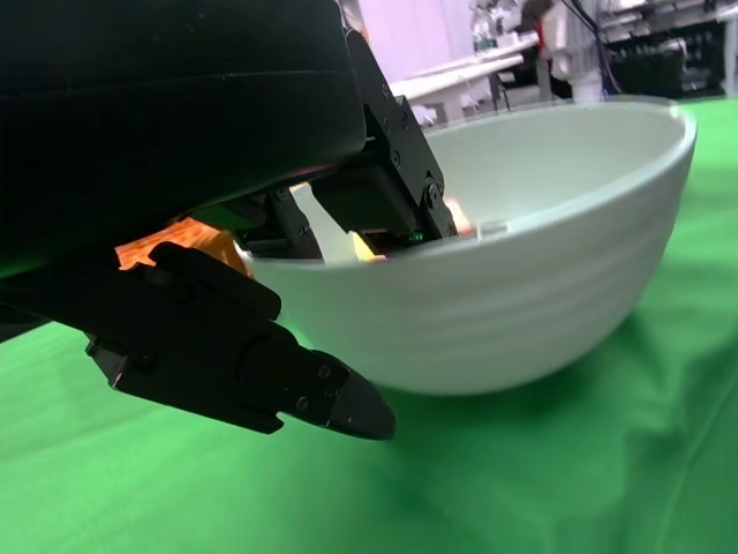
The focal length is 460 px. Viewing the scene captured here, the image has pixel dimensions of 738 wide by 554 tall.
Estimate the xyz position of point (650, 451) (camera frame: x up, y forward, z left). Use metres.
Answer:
(-0.064, 0.166, -0.101)

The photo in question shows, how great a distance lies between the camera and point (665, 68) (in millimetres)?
2633

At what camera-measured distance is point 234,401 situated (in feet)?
0.36

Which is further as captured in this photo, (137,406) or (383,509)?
(137,406)

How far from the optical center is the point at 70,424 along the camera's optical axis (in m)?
0.28

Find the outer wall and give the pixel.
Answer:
(519, 290)

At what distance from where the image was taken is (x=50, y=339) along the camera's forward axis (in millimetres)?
419

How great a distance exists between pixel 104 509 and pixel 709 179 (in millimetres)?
471

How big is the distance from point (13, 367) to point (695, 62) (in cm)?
331.2

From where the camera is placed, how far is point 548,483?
16.5cm

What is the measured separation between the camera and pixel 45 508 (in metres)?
0.22

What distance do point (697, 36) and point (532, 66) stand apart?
911mm

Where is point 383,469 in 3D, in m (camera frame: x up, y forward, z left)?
(-0.080, 0.190, -0.003)

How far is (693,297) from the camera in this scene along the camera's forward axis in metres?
0.24

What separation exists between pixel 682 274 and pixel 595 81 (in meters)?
2.74

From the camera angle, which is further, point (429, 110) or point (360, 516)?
point (429, 110)

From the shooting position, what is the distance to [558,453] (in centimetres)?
17.5

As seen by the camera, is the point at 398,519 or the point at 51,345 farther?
the point at 51,345
